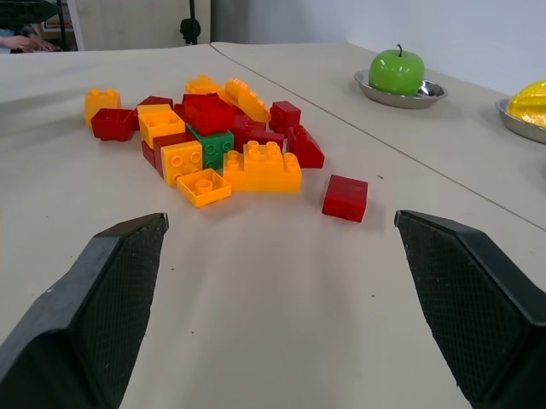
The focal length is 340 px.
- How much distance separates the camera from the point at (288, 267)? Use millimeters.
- 214 millimetres
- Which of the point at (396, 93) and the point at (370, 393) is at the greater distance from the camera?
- the point at (396, 93)
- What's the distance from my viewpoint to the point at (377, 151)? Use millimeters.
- 363 millimetres
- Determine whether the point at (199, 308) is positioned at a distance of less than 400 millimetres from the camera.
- yes
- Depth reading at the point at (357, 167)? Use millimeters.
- 329 millimetres
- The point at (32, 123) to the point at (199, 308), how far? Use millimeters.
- 284 millimetres
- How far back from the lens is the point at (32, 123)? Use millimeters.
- 333 millimetres
